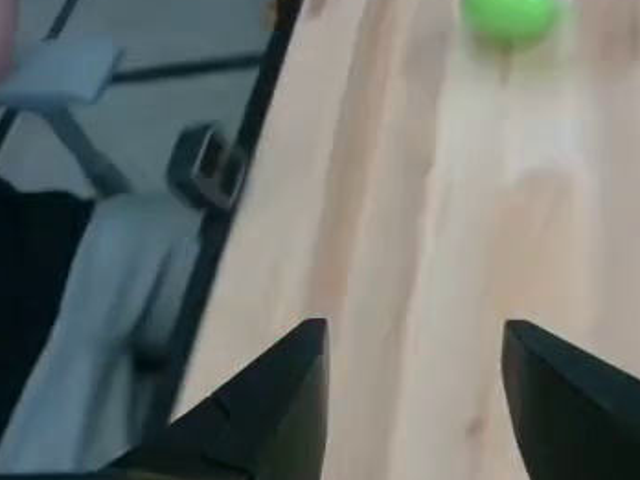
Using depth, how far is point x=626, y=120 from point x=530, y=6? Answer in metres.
Close to 0.101 meters.

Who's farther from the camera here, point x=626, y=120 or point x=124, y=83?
Farther: point x=124, y=83

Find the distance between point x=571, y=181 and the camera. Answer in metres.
It's roughly 0.351 meters from the lens.

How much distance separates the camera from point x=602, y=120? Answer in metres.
Estimated at 0.364 meters.

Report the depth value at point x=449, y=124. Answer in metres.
0.408 meters from the camera.

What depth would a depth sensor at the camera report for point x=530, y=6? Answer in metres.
0.389 meters or so.

